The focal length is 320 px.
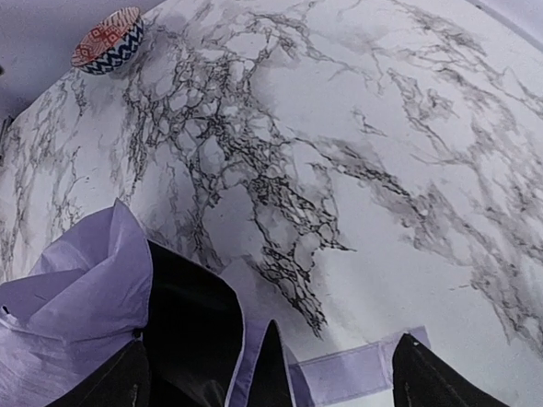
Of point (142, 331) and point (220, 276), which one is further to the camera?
point (220, 276)

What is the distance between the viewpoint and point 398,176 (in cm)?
20.7

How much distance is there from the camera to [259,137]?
0.837 ft

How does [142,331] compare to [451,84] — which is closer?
[142,331]

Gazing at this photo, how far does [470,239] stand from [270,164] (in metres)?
0.154

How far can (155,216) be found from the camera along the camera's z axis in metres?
0.252

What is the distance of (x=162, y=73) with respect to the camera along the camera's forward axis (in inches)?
13.45

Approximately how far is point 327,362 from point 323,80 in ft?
0.729

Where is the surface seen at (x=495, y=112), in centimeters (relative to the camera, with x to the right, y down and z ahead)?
(17.9, -7.1, 20.3)

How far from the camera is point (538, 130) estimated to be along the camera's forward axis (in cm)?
18.5

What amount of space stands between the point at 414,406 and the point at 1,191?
0.558 meters

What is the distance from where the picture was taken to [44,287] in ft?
0.418

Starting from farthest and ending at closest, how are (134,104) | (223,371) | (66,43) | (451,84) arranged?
(66,43) → (134,104) → (451,84) → (223,371)

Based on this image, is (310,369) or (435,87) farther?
(435,87)

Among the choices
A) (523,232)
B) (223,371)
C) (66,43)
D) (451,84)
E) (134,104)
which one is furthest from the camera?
(66,43)

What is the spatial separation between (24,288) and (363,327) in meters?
0.188

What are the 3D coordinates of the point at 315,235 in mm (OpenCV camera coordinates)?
(29, 21, 208)

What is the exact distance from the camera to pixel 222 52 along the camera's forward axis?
32.3 cm

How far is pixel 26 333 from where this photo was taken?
0.097m

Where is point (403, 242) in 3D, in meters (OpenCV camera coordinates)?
(0.083, 0.025, 0.188)

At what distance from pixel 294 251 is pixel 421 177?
101 millimetres

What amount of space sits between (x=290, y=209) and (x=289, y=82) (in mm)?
125

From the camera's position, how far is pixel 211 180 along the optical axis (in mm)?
250
